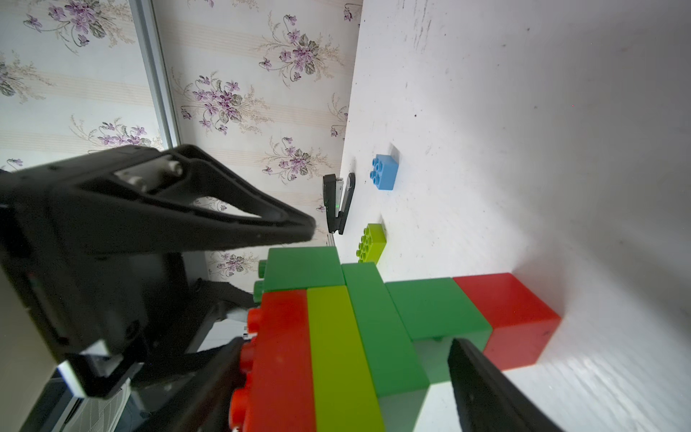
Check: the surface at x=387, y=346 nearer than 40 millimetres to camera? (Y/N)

N

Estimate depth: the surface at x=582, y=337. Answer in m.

0.100 metres

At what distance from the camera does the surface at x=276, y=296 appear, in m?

0.095 metres

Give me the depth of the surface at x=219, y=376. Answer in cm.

7.8 centimetres

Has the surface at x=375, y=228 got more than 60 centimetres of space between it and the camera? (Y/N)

N

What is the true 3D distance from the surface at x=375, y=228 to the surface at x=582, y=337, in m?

0.218 metres

